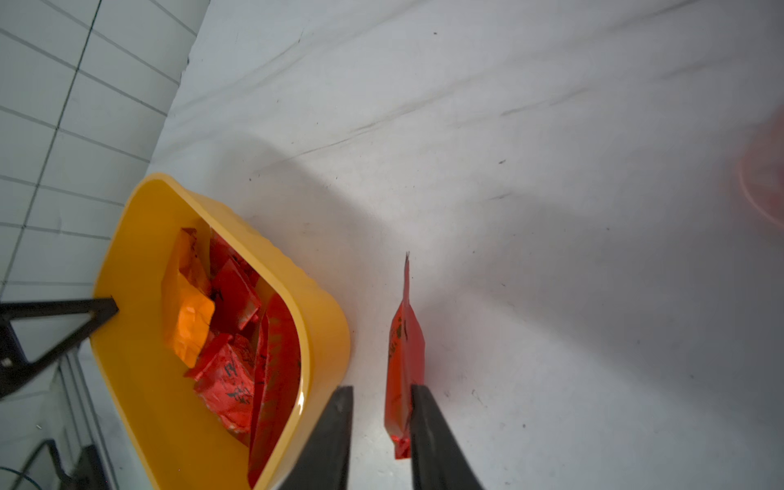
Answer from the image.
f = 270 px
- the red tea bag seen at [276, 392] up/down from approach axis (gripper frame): Down 7.8 centimeters
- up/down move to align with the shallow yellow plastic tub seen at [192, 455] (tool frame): Down 13.5 centimeters
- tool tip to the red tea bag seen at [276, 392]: 12.3 centimeters
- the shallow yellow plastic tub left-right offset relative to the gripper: Left 14.4 centimeters
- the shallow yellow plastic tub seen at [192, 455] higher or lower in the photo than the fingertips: Lower
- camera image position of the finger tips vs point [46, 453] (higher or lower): Higher
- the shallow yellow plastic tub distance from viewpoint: 20.5 centimeters
